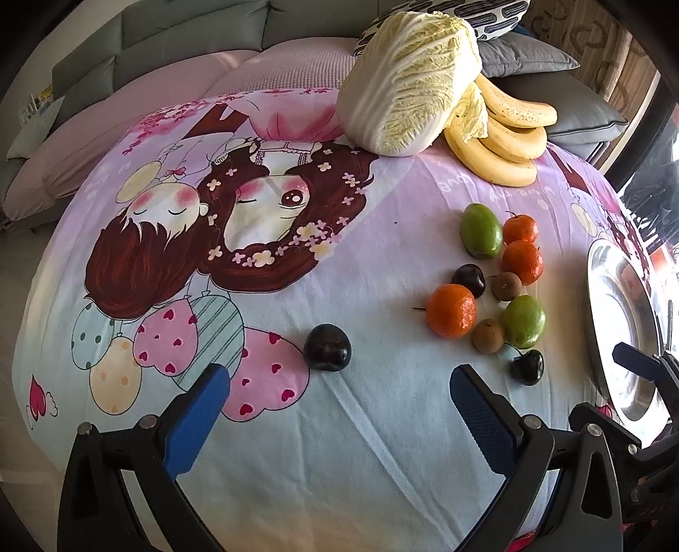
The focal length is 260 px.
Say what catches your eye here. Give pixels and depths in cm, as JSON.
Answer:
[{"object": "lone dark cherry", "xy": [327, 347], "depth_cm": 14.8}]

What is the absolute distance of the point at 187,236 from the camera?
0.20 metres

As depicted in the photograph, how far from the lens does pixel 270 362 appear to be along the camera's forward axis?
161 mm

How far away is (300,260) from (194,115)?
32.9 centimetres

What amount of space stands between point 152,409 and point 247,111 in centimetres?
37.4

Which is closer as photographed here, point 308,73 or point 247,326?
point 247,326

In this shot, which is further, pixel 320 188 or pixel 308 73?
pixel 308 73

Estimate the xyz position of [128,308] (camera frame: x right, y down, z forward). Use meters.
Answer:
(-0.177, 0.013, 0.167)

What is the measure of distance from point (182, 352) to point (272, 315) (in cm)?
7.3

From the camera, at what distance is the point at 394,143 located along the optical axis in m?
0.22

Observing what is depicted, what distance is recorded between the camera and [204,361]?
6.21 inches

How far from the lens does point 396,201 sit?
22.0cm

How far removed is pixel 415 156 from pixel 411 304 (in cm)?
17.6

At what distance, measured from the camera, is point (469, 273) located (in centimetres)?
17.9

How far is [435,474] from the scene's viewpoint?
0.13 metres

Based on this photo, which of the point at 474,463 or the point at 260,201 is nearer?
the point at 474,463

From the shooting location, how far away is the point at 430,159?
9.78 inches

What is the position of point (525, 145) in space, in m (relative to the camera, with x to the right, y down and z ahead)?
(0.218, -0.171, 0.208)
